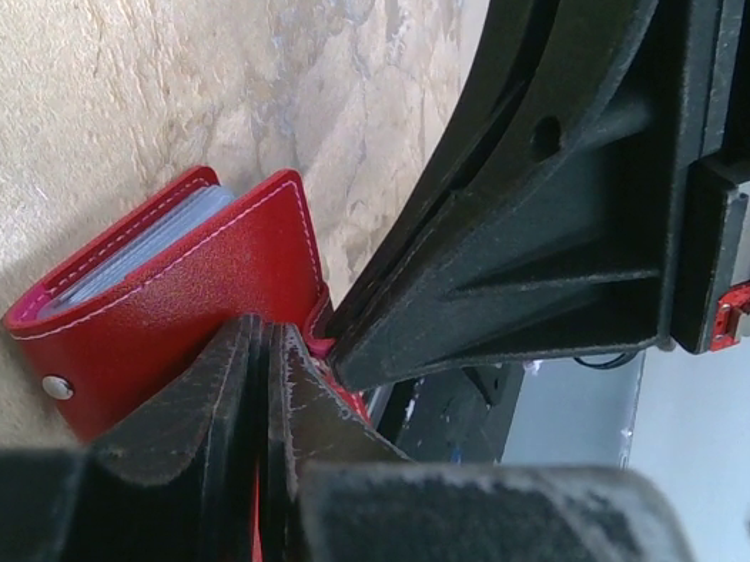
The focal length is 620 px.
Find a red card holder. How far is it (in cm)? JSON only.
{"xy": [114, 345], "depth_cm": 12.8}
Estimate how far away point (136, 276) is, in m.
0.131
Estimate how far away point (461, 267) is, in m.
0.141
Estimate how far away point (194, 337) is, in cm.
14.2
